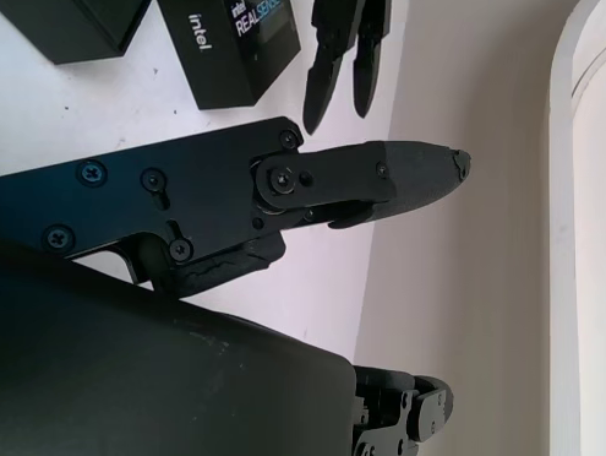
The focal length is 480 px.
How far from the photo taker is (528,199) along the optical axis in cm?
56.7

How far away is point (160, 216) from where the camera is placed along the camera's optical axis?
0.08m

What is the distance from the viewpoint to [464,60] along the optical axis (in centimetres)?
67.3

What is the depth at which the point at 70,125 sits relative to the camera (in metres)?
0.21

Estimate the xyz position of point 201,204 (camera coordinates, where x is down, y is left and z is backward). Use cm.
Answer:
(-0.4, 1.7, -8.2)

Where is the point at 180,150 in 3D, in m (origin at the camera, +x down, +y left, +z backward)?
(-0.013, 0.020, -0.080)

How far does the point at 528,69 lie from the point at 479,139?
0.404 feet

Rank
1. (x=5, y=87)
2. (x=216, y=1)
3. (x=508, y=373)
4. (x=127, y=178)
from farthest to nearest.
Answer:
(x=508, y=373)
(x=216, y=1)
(x=5, y=87)
(x=127, y=178)

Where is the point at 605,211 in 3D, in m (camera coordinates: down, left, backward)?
(-0.019, -0.352, -0.546)

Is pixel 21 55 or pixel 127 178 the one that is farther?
pixel 21 55

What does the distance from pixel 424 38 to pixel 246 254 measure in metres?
0.71

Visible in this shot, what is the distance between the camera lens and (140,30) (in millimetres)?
253

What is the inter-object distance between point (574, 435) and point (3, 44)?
0.49 meters

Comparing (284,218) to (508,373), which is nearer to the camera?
(284,218)

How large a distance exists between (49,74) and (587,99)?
24.63 inches

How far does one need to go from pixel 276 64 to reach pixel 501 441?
1.391ft

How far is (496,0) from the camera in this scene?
2.281 feet

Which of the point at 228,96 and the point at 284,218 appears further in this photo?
the point at 228,96

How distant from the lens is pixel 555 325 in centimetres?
45.4

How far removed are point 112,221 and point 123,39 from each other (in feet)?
0.47

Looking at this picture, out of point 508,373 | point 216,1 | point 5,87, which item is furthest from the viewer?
point 508,373

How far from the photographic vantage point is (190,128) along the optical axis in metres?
0.30

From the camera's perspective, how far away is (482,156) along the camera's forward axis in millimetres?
608
